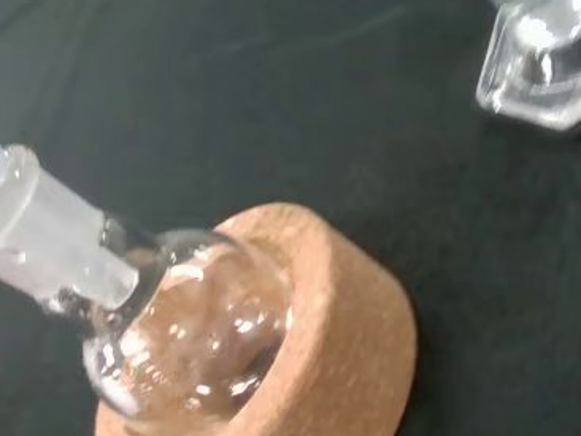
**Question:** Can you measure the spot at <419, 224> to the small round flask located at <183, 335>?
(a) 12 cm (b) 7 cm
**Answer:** b

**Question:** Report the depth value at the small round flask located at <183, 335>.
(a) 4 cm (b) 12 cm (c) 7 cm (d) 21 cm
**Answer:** d

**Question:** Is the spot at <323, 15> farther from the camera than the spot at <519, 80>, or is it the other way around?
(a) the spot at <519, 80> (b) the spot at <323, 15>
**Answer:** b

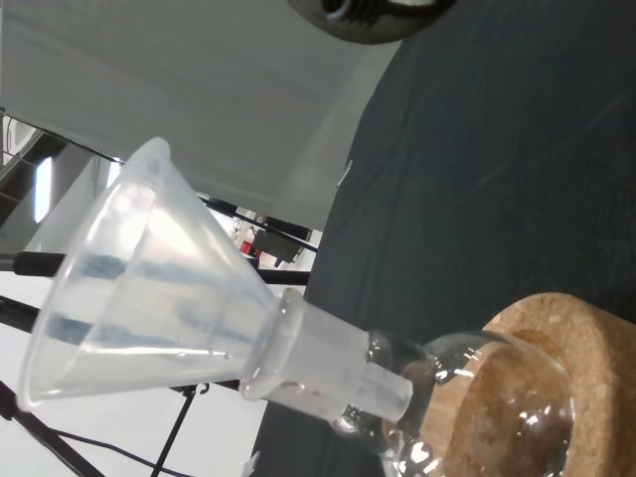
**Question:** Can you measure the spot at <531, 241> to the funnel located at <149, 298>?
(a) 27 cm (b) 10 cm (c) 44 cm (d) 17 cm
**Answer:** d

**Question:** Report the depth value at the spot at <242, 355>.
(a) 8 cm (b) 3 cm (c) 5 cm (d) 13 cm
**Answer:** d

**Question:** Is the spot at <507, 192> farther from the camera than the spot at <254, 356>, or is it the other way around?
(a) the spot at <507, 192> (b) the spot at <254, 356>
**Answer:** a

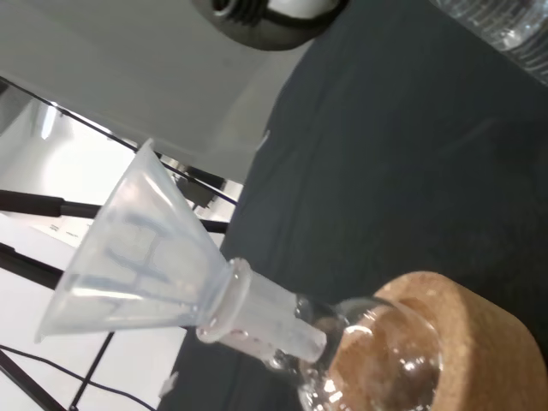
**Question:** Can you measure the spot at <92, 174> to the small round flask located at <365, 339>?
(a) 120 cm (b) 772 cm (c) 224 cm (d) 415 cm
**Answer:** d

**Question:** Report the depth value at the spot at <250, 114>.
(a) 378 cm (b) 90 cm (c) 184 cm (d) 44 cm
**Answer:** c

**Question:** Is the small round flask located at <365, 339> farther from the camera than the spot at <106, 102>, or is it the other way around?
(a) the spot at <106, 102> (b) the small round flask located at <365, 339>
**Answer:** a

